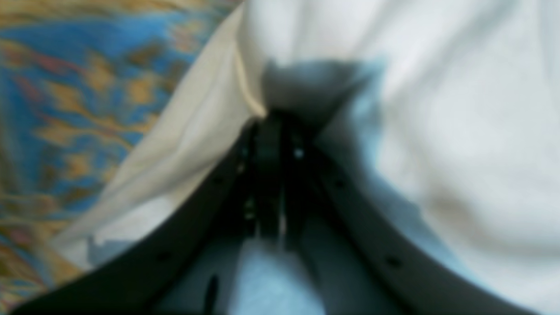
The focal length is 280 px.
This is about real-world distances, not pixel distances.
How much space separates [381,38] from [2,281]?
0.737ft

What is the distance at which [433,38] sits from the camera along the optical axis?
0.10 m

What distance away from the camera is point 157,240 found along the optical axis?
63 mm

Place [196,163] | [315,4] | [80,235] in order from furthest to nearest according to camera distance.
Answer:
[80,235] > [196,163] > [315,4]

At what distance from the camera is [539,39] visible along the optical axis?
10.1cm

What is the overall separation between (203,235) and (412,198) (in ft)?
0.30

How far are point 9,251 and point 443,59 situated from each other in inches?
8.68

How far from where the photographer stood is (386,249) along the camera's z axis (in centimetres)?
6.1

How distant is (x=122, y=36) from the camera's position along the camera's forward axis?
0.345ft

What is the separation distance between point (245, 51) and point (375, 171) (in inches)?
2.65

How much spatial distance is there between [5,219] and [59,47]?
0.10 m

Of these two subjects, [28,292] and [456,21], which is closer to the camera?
[456,21]

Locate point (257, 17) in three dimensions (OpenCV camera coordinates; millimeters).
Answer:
(-7, -47, 95)

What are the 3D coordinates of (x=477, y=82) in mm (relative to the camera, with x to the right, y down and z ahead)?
(70, -27, 102)

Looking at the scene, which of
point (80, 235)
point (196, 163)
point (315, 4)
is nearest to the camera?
point (315, 4)

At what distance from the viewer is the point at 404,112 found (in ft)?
0.34

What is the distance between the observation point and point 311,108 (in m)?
0.11

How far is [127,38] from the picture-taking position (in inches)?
4.16

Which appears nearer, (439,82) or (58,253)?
(439,82)

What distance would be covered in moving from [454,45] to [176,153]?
110mm

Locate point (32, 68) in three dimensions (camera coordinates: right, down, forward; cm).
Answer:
(-9.8, -3.5, 11.0)

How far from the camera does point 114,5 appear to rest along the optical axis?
101 millimetres
